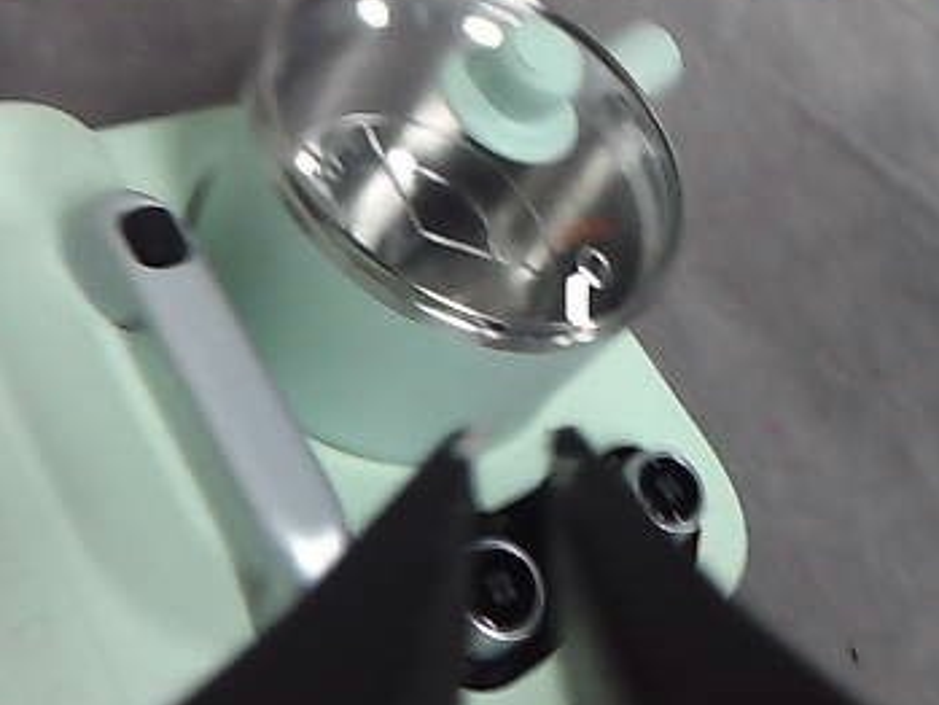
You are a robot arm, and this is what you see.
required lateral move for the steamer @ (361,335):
left
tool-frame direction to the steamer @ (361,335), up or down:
down
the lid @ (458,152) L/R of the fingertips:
left
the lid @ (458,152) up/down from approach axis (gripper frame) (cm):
down 6.0
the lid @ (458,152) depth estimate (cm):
39.6
